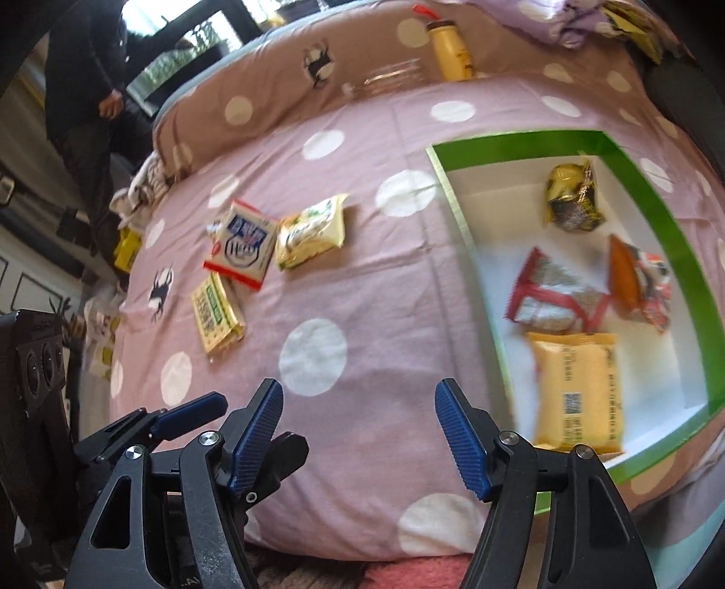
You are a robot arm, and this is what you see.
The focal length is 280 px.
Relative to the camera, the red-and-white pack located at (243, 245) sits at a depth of 28.6cm.
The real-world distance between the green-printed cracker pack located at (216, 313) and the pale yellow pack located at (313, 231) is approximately 13.9cm.
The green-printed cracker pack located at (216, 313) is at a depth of 28.0cm.
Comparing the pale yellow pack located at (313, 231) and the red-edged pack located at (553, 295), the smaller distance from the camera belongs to the red-edged pack.
